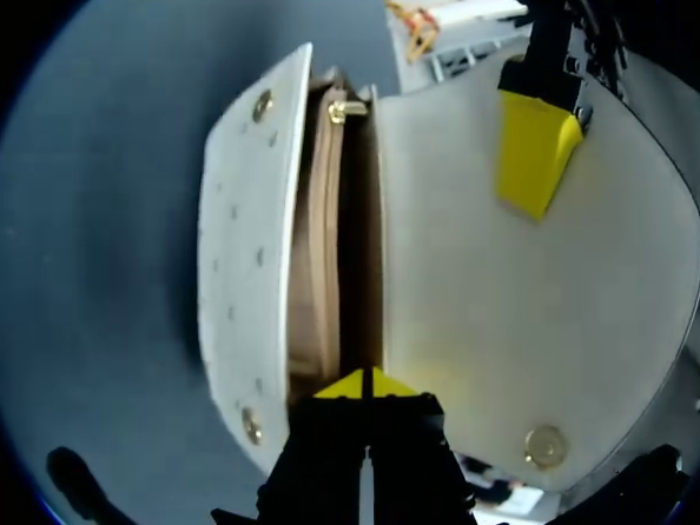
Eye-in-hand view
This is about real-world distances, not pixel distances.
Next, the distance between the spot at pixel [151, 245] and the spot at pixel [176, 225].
I get 1.0 inches.
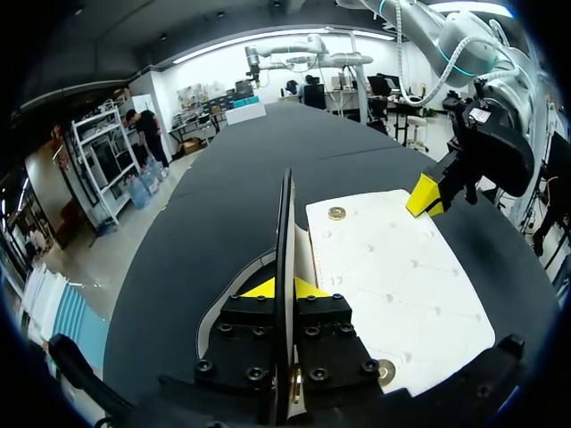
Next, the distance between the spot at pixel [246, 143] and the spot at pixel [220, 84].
I get 195.2 inches.
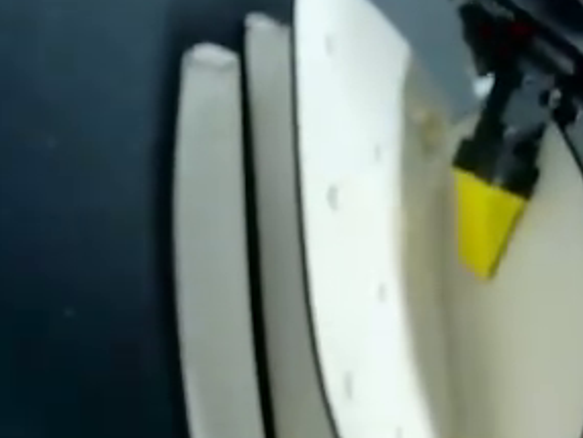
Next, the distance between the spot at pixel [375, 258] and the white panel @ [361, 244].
I get 0.4 inches.
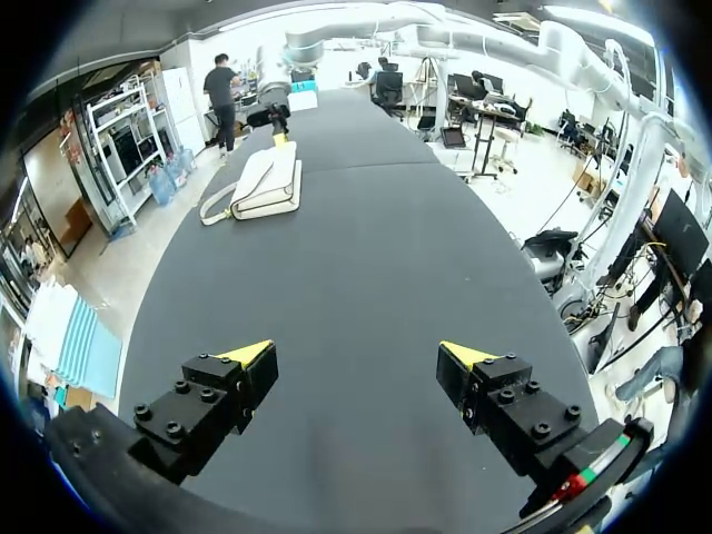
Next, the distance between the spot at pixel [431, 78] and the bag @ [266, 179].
I get 216.8 inches.
